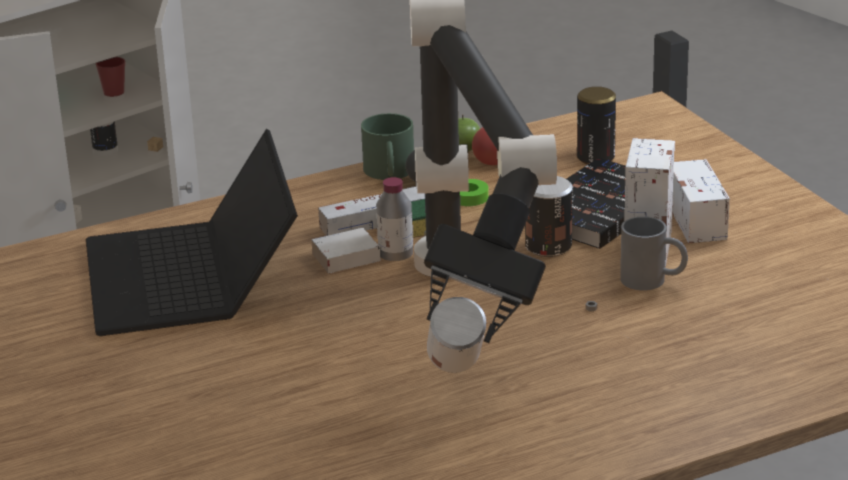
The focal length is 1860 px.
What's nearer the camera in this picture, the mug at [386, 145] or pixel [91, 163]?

The mug at [386, 145] sits closer.

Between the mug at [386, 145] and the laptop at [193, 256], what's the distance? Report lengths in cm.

approx 40 centimeters

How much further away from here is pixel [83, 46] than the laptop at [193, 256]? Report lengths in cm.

I'd say 148 centimeters.

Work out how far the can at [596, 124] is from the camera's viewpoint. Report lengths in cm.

315 centimeters, roughly.

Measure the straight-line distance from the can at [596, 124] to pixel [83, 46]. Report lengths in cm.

168 centimeters or so.

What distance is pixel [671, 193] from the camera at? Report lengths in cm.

Somewhere near 289 centimeters.

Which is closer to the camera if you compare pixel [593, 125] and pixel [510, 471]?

Closer: pixel [510, 471]

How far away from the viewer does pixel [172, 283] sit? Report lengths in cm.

It's roughly 285 centimeters from the lens.

